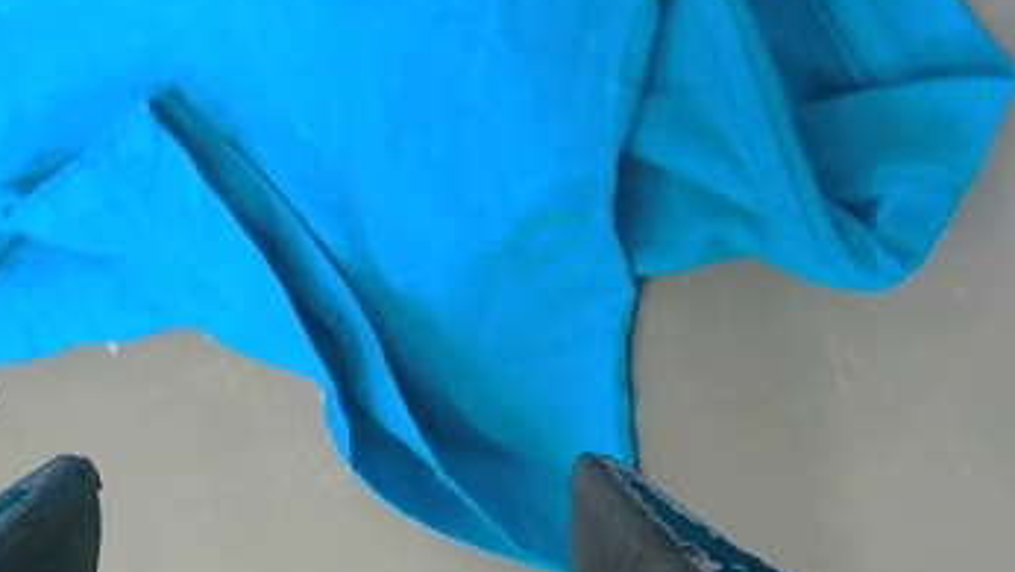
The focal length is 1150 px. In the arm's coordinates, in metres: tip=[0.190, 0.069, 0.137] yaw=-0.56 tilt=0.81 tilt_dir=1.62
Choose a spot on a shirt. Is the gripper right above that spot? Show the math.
Shirt: pixel (303, 48)
Spot straight below the gripper: (624, 302)
Offset right in the picture ≈ -0.076 m
Offset up in the picture ≈ 0.053 m
Picture right, in the arm's axes = (cos(yaw), sin(yaw)) = (cos(-0.56), sin(-0.56)) = (0.847, -0.531)
Picture up, in the arm's axes = (-sin(yaw), cos(yaw)) = (0.531, 0.847)
Move = offset right × picture right + offset up × picture up = -0.076 × (0.847, -0.531) + 0.053 × (0.531, 0.847) = (-0.036, 0.085) m
Target = tip + move = (0.190, 0.069) + (-0.036, 0.085) = (0.154, 0.154) m
Length of the move = √((-0.036)² + 0.085²) = 0.092 m
Lined up (within 0.02 m)? 0.092 ≥ 0.02, so no
